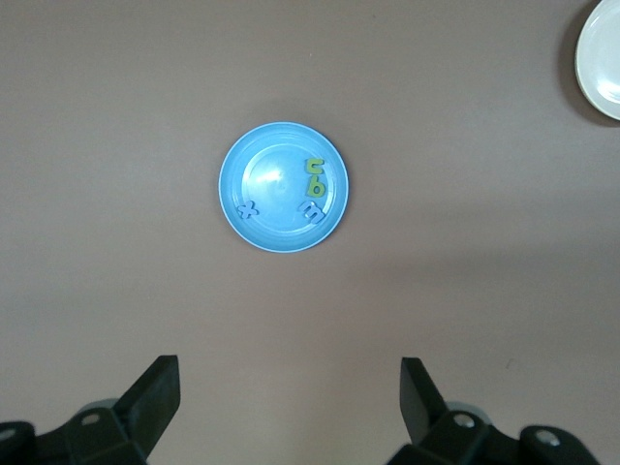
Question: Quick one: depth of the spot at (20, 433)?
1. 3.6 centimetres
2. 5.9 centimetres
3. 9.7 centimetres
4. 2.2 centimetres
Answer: 3

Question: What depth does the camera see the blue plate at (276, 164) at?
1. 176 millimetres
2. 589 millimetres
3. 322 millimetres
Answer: 2

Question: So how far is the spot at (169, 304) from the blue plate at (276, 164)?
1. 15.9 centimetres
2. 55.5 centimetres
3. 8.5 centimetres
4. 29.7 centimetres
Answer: 4

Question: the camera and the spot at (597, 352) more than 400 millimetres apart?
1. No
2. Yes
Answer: 2

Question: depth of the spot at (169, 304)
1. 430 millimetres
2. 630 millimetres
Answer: 2

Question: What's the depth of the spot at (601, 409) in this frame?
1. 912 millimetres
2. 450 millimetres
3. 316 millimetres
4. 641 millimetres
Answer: 4

